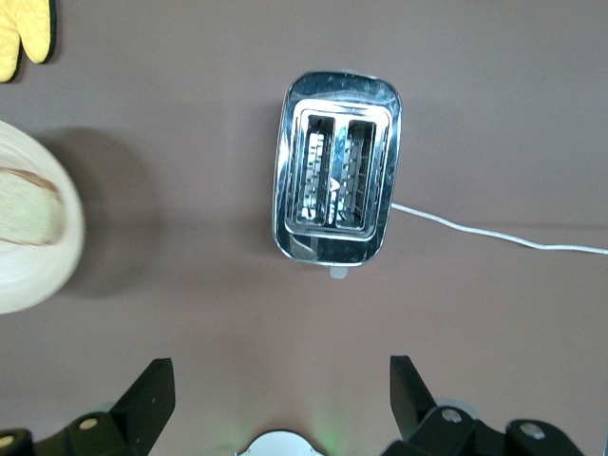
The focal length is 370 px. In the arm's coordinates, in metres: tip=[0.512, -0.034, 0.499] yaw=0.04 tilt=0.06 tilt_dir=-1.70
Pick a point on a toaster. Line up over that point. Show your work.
Toaster: at (337, 181)
Where the gripper would land: (297, 232)
Error right in the picture: about 0.053 m
Error up in the picture: about 0.065 m
Picture right, in the arm's axes = (cos(yaw), sin(yaw)) = (cos(0.04), sin(0.04)) = (0.999, 0.040)
Picture up, in the arm's axes = (-sin(yaw), cos(yaw)) = (-0.040, 0.999)
Move = error right * picture right + error up * picture up = 0.053 * (0.999, 0.040) + 0.065 * (-0.040, 0.999) = (0.050, 0.067) m
Target = tip + move = (0.512, -0.034) + (0.050, 0.067) = (0.562, 0.033) m
Length of the move = sqrt(0.050^2 + 0.067^2) = 0.084 m
Already lined up (within 0.02 m)? 0.084 >= 0.02, so no
